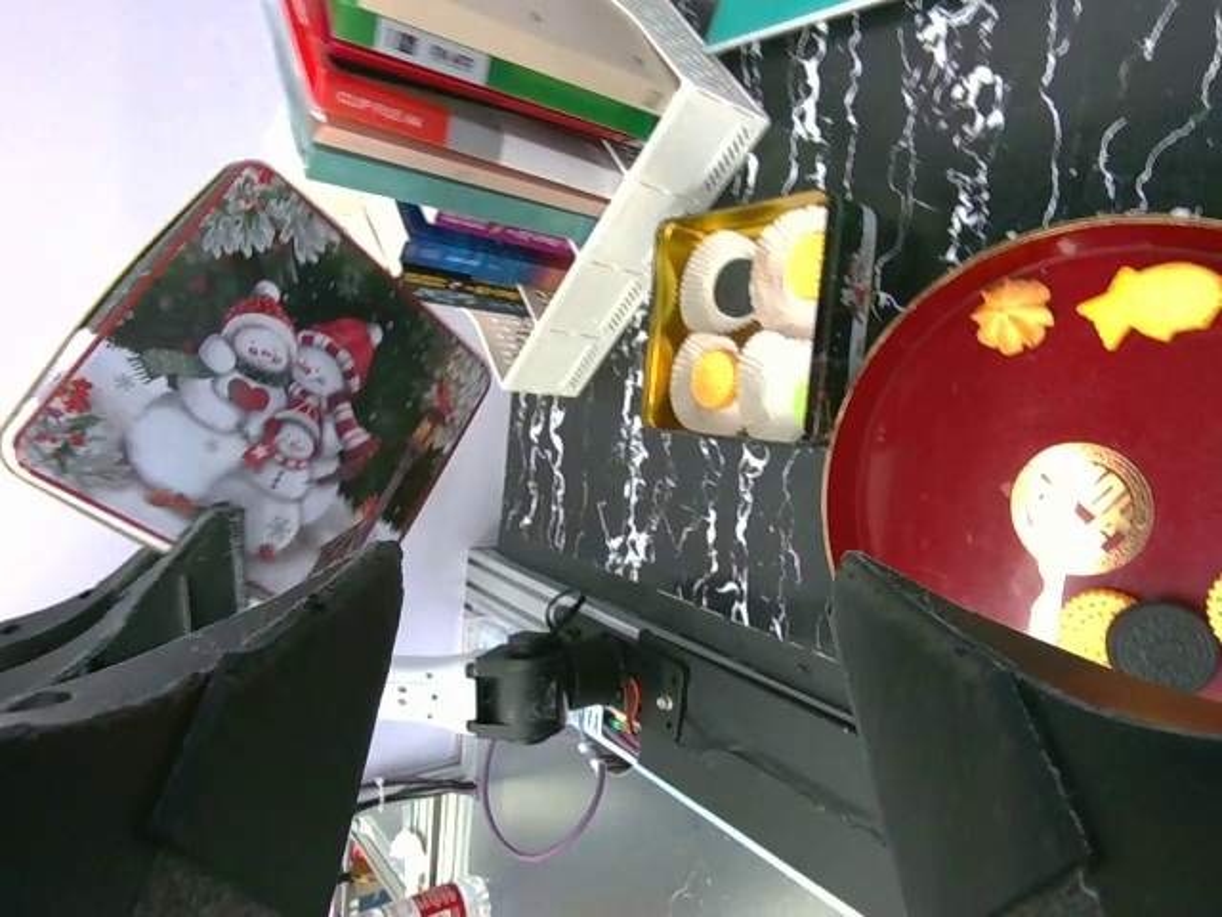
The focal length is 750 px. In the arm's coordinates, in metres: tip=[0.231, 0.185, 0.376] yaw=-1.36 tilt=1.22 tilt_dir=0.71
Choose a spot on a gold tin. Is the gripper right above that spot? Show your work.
Gold tin: pixel (846, 285)
Spot straight below the gripper: (1185, 545)
Offset right in the picture ≈ -0.166 m
Offset up in the picture ≈ 0.171 m
Picture right, in the arm's axes = (cos(yaw), sin(yaw)) = (cos(-1.36), sin(-1.36)) = (0.209, -0.978)
Picture up, in the arm's axes = (-sin(yaw), cos(yaw)) = (0.978, 0.209)
Move = offset right * picture right + offset up * picture up = -0.166 * (0.209, -0.978) + 0.171 * (0.978, 0.209) = (0.133, 0.198) m
Target = tip + move = (0.231, 0.185) + (0.133, 0.198) = (0.364, 0.383) m
Distance to move = sqrt(0.133^2 + 0.198^2) = 0.239 m
Lined up (within 0.02 m)? 0.239 >= 0.02, so no
